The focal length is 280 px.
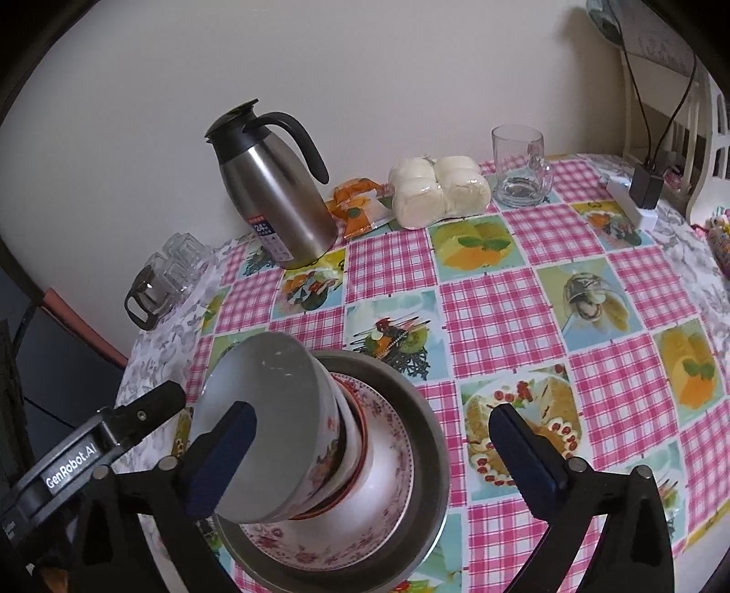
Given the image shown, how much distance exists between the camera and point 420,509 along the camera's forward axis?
16.1 cm

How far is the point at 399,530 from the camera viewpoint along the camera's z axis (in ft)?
0.513

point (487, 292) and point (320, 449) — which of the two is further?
point (487, 292)

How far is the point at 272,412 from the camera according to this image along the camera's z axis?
132 mm

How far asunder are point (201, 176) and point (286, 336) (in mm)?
583

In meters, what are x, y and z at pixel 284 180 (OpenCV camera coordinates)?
(-0.121, -0.200, 0.349)

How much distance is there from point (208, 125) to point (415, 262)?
0.512 m

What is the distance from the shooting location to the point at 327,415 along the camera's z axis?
0.123 m

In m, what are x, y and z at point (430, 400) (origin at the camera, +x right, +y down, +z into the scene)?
(0.059, 0.077, 0.263)

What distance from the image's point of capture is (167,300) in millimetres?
547

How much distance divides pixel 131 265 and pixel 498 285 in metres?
1.016

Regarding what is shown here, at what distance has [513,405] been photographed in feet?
0.756

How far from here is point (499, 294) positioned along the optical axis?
300 millimetres

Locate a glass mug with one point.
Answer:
[523,167]

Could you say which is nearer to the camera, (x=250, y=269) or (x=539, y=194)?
(x=539, y=194)

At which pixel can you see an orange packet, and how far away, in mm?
(361, 205), 418 mm

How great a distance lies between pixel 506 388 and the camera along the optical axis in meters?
0.242

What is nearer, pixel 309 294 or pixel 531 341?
pixel 531 341

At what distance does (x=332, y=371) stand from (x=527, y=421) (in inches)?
7.41
